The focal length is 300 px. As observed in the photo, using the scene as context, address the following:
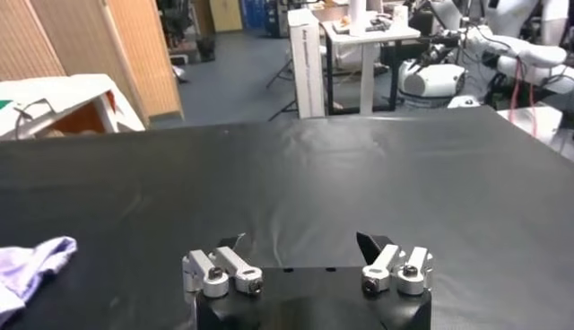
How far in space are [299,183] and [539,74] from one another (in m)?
1.75

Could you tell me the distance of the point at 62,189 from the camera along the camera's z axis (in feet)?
1.55

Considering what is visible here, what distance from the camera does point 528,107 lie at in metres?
1.64

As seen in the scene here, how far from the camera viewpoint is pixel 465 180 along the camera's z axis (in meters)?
0.39

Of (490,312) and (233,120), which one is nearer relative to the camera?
(490,312)

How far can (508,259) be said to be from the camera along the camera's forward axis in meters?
0.29

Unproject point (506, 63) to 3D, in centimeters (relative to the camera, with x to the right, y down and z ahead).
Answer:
(113.6, -56.0, 152.7)

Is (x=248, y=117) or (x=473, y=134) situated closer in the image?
(x=473, y=134)

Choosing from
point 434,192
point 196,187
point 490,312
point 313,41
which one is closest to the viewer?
point 490,312

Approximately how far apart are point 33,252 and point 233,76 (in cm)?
378.1

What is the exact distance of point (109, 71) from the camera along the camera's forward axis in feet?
6.70

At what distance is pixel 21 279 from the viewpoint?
29.6cm

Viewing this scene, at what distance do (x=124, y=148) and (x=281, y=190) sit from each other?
35.7 centimetres

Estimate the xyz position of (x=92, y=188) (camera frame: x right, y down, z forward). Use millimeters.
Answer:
(-313, 29, 467)

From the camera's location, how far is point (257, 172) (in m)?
0.46

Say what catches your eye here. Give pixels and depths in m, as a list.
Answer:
- shirt (31, 268): 0.305 m

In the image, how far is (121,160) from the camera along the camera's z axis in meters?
0.54

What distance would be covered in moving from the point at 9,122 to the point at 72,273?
2.445 feet
